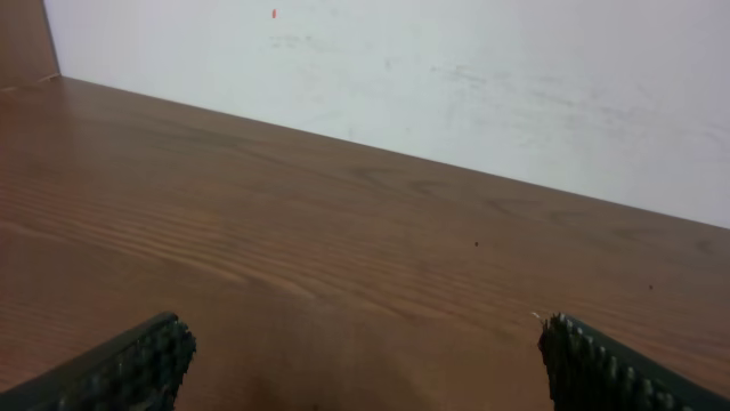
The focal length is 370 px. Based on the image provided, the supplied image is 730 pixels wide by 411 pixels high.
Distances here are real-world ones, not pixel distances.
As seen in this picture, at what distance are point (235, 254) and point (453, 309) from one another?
207 millimetres

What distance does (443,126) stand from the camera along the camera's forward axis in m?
0.587

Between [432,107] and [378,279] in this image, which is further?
[432,107]

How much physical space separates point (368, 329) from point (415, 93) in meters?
0.387

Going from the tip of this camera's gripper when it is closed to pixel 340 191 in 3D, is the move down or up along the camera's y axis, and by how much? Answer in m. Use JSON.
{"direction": "up", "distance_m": 0.053}

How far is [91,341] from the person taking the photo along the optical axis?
0.804 feet

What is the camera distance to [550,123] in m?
0.568

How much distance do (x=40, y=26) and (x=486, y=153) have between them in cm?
72.0

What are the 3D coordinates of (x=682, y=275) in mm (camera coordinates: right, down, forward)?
(401, 89, 467)

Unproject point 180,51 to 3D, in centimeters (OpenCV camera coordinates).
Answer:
(-29.1, -23.9, 57.1)

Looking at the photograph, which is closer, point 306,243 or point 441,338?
point 441,338

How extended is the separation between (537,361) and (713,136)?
0.509 metres

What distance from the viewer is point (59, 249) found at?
30.4 centimetres

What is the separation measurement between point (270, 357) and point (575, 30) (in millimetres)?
551

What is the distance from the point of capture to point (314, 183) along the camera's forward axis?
48.0cm

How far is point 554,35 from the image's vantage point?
0.508m

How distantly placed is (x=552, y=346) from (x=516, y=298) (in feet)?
0.992

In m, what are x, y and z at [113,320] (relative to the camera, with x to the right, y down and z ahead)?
(-0.181, 0.081, 0.261)

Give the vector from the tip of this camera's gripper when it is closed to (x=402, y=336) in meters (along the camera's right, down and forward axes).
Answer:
(0.029, 0.072, 0.206)

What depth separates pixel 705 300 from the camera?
0.430 metres

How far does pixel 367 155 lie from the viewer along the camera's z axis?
580mm

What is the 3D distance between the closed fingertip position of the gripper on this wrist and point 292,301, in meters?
0.227

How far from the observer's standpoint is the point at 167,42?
56.6 centimetres

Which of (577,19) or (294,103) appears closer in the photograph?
(577,19)

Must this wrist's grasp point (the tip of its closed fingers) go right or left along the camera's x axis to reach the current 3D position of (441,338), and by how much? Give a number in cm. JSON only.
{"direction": "right", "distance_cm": 6.2}

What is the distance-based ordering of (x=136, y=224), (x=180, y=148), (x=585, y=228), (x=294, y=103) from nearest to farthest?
(x=136, y=224) < (x=180, y=148) < (x=585, y=228) < (x=294, y=103)

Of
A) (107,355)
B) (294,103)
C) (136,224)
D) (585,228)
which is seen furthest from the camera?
(294,103)
